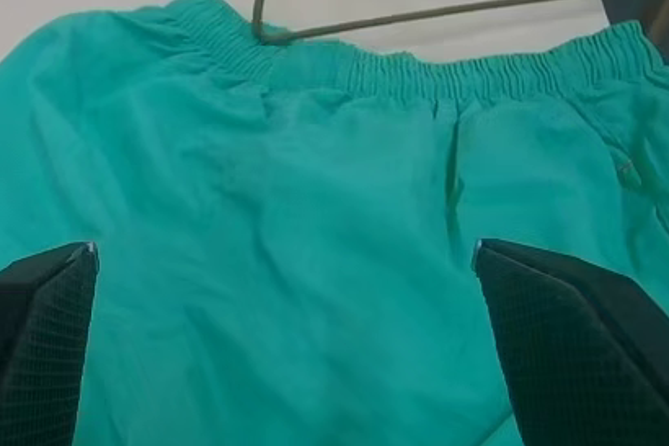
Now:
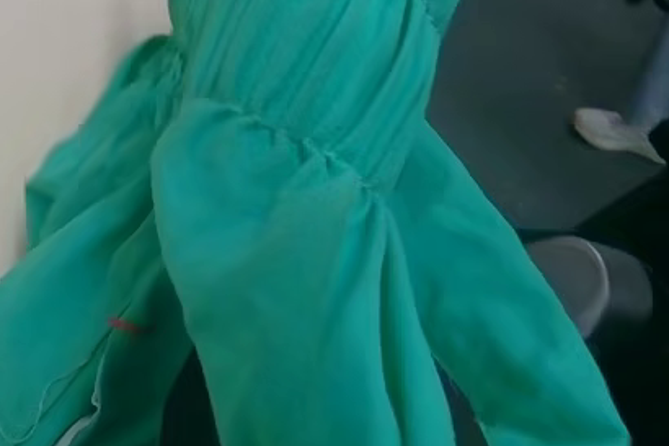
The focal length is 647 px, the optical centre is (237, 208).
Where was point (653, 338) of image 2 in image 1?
out of view
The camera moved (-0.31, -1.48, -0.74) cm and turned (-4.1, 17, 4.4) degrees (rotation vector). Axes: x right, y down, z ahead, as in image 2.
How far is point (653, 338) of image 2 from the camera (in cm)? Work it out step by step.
Same point in image 1: out of view, so can't triangulate
Estimated depth ≈ 38.7 cm
